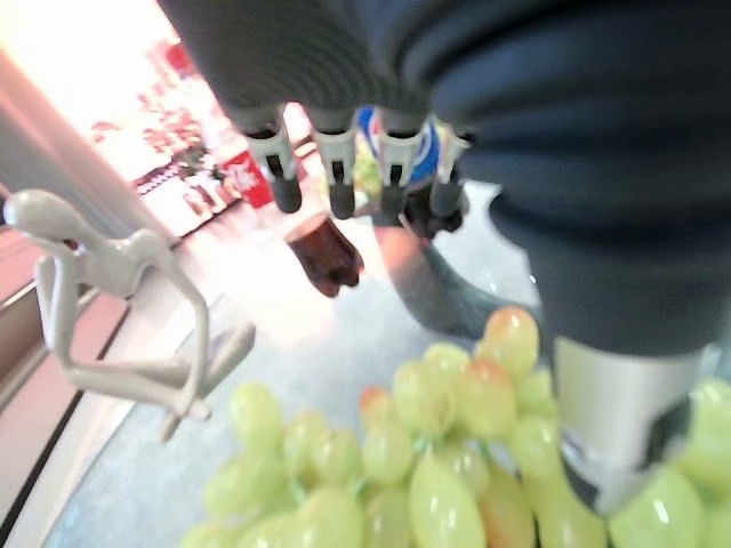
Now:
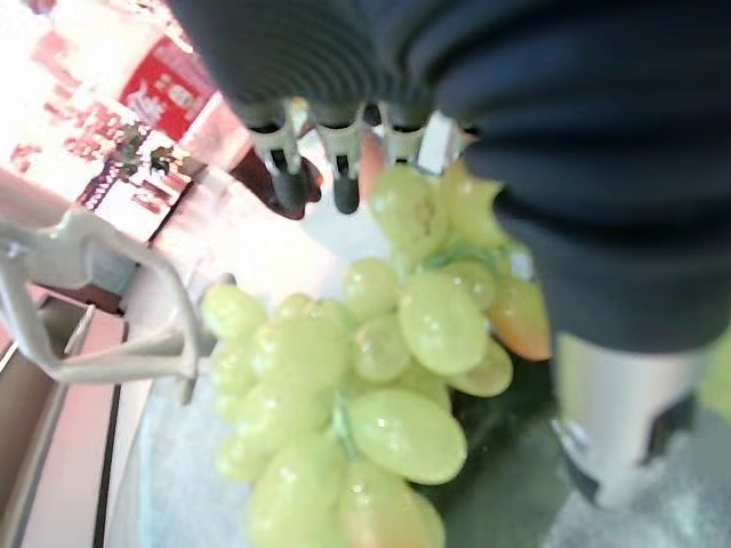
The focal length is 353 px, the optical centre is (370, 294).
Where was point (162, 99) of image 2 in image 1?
[259, 177]
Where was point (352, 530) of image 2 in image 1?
out of view
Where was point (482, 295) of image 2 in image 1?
[483, 479]
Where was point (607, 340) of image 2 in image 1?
on the gripper
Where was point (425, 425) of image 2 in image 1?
out of view
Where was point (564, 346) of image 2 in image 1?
on the gripper
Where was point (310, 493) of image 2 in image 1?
out of view
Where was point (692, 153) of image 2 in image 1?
on the gripper
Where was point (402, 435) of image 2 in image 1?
out of view
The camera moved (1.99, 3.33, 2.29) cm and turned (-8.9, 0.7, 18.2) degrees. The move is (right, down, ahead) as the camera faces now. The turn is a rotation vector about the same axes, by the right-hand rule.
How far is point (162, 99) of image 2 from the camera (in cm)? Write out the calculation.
In image 1: (259, 177)
Lens distortion: small
With the camera's turn undone = (259, 177) rotated by (8.9, -0.7, -18.2) degrees = (206, 158)
Disparity in y = 158 − 99 = 59 px
Pixels from centre = 158 − 294 = -136 px
Depth = (focal length × move down − pixels from centre × move ahead) ÷ disparity = (353 × 3.33 − (-136) × 2.29) ÷ 59 = (1175.49 − (-311.44)) ÷ 59 = 1486.93 ÷ 59 = 25.2 cm
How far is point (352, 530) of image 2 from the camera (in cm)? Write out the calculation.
In image 1: out of view, so can't triangulate
Estimated depth ≈ 9.9 cm
